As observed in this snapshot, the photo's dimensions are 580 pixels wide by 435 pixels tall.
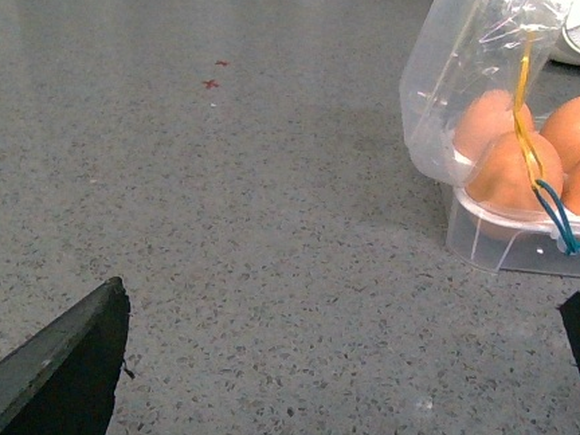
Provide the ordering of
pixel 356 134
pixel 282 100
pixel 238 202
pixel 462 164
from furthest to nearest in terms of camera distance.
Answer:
1. pixel 282 100
2. pixel 356 134
3. pixel 238 202
4. pixel 462 164

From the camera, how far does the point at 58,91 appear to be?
405 millimetres

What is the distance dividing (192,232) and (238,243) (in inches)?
0.98

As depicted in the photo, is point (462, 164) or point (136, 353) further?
point (462, 164)

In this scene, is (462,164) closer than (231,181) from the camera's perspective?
Yes

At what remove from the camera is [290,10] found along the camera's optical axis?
630 millimetres

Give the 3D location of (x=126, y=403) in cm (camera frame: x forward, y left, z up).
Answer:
(19.5, 5.8, -6.6)

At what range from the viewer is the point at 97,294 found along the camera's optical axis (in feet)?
0.309

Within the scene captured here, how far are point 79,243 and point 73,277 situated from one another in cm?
2.4

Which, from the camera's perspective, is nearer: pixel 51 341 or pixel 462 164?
pixel 51 341

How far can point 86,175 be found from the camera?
1.027 ft

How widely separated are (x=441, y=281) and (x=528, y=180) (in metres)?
0.060

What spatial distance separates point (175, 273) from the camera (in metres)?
0.250

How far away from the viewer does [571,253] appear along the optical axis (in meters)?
0.237

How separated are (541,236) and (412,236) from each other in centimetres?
6.3

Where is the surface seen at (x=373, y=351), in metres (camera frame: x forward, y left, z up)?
(0.217, -0.034, -0.053)

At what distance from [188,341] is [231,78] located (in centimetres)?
27.7

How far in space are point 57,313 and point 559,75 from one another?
0.466 m

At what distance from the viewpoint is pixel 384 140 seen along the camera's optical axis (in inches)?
14.26

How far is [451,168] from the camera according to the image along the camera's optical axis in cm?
24.8

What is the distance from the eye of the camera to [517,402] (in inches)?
7.89

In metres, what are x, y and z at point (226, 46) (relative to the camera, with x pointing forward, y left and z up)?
(0.505, 0.061, 0.164)

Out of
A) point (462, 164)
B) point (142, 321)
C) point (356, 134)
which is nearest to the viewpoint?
point (142, 321)
